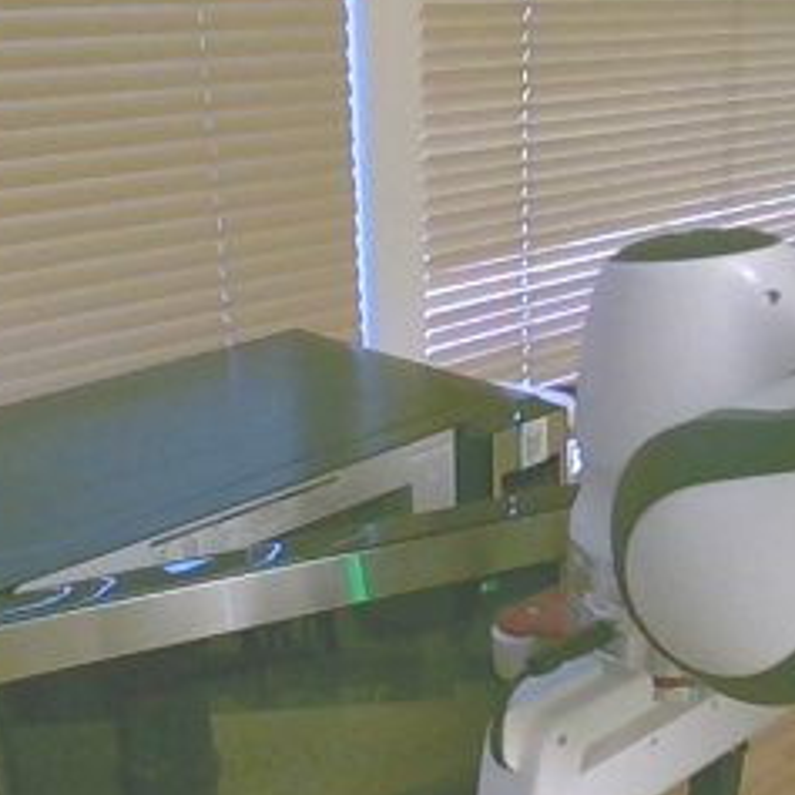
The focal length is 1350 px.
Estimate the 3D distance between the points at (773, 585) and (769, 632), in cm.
1.6
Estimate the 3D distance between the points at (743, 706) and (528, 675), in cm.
14.7
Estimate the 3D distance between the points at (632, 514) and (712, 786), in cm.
26.6
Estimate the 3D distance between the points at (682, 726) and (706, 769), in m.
0.068
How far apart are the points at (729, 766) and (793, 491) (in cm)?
29.3
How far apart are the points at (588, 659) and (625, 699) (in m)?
0.023
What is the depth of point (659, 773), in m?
0.609
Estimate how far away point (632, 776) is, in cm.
59.4
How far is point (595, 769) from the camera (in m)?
0.573
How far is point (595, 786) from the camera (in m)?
0.576
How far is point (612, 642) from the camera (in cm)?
56.9
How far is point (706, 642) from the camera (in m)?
0.431
